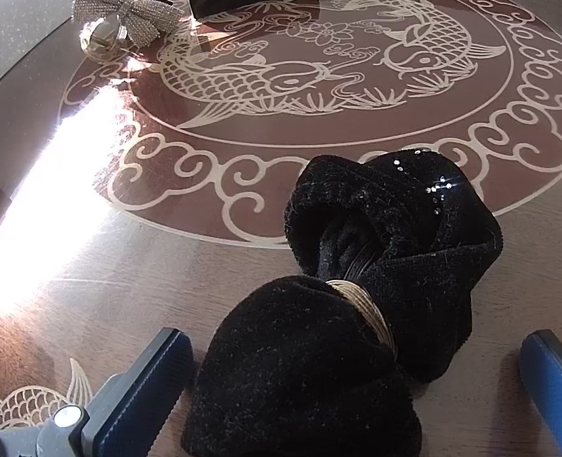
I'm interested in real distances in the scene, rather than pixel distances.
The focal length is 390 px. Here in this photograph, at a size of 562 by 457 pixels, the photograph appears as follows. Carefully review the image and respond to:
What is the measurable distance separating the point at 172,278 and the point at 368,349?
8.5cm

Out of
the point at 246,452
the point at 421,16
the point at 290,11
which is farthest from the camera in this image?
the point at 290,11

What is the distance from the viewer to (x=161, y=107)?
20.2 centimetres

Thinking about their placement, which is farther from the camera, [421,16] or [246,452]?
[421,16]

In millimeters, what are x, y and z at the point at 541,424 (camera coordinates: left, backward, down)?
(-76, -87, 61)

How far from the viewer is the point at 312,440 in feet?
0.230

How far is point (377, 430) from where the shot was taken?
7.3 centimetres

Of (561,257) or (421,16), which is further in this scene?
(421,16)

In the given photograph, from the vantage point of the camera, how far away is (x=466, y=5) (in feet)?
0.787

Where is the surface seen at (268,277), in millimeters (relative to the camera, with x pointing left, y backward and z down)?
(5, -133, 17)

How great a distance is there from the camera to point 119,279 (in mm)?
143

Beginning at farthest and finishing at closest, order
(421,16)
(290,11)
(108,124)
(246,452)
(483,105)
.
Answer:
1. (290,11)
2. (421,16)
3. (108,124)
4. (483,105)
5. (246,452)

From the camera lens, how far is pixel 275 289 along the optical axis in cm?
9.0

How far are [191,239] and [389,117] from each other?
0.104 m

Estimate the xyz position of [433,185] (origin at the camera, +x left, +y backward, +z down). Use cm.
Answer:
(-4.5, -10.8, -1.3)

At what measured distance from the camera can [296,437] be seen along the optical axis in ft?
0.230

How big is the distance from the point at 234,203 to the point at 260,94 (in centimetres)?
7.2

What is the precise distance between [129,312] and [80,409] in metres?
0.060

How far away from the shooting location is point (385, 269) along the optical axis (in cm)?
9.1

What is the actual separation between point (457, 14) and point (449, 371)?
24.7 cm

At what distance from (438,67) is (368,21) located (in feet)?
0.235

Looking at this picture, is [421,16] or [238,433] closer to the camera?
[238,433]

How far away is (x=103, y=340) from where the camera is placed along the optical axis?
12.9 centimetres
